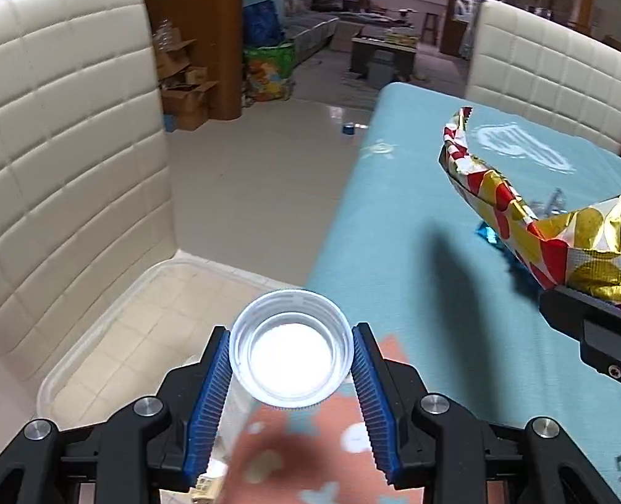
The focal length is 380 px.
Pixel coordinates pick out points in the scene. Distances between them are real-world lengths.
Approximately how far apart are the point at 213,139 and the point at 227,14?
0.751m

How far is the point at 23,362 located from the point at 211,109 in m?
2.119

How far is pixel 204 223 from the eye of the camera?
1.481m

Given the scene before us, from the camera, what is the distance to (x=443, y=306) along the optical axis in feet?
0.762

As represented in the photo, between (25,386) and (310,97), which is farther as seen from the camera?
(310,97)

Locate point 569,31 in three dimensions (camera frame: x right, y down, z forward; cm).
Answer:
(54.6, -44.5, 55.0)

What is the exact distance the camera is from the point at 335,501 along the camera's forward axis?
13.9cm

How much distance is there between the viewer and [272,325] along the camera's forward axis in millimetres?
129

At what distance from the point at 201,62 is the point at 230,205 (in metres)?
1.070

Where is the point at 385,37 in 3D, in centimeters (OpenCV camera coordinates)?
(68.0, -186.2, 289.5)

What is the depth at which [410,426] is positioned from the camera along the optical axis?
0.251ft

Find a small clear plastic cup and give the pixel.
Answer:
[290,351]

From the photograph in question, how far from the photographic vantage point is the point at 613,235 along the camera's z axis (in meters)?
0.096

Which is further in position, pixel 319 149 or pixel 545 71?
pixel 319 149

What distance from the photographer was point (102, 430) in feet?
0.217

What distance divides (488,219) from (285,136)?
207.9 cm

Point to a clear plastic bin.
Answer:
(117, 312)

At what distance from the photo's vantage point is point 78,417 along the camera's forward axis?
0.418 meters

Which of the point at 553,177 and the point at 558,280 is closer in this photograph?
the point at 558,280
